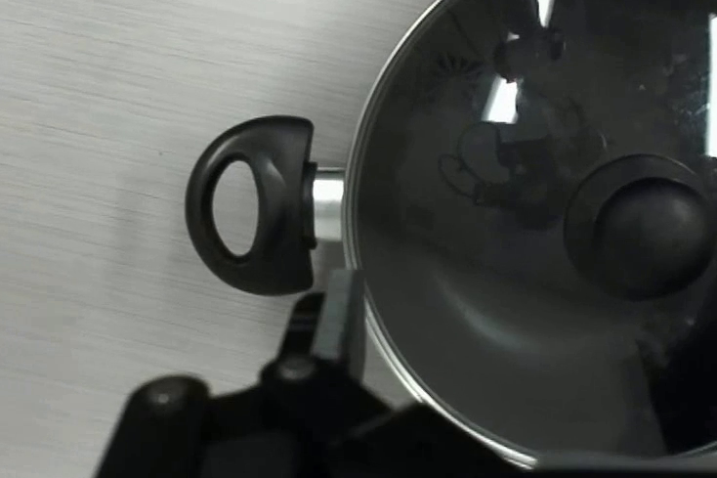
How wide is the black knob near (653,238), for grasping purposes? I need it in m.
0.044 m
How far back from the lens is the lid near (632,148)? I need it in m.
0.299 m
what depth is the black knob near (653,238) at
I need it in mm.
271 mm
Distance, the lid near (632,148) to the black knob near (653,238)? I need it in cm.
4.6 cm
